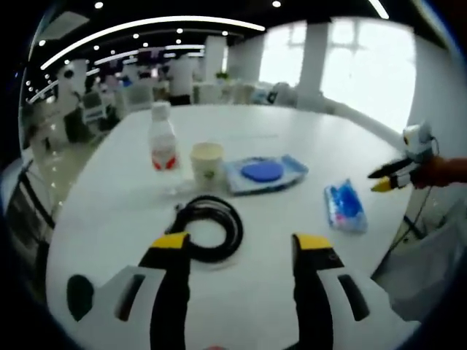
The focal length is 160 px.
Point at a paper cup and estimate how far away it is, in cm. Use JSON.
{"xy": [206, 154], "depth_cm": 28.0}
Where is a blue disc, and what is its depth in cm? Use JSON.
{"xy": [268, 170], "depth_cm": 37.3}
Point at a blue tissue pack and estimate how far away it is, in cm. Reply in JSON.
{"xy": [346, 214], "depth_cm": 25.5}
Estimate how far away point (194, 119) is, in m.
0.694
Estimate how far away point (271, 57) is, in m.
3.304
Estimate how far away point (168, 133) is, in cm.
22.7
